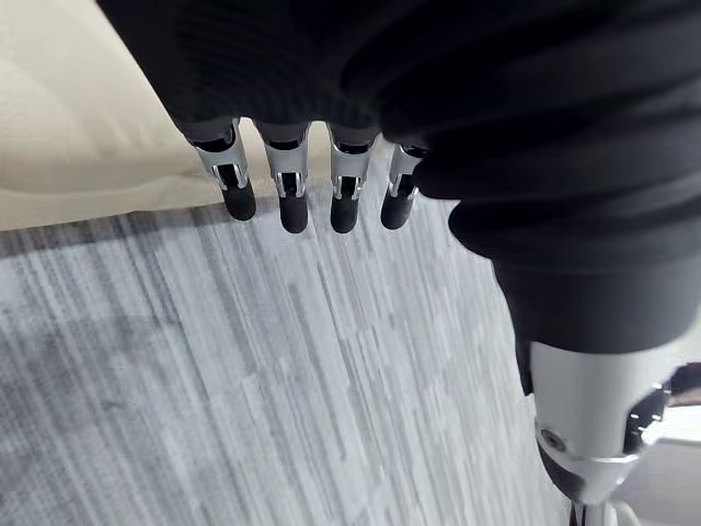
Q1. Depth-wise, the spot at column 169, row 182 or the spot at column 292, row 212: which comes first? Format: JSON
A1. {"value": "spot at column 292, row 212"}

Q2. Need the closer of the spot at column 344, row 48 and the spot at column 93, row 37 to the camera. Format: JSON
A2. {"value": "spot at column 344, row 48"}

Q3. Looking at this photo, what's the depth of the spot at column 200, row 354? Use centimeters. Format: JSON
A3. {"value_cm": 58.5}

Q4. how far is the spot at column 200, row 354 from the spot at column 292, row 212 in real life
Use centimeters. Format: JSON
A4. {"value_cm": 51.7}

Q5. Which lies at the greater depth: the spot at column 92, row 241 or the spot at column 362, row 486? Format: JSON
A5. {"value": "spot at column 362, row 486"}

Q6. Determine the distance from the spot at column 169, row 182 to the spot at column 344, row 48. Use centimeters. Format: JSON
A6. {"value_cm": 42.7}

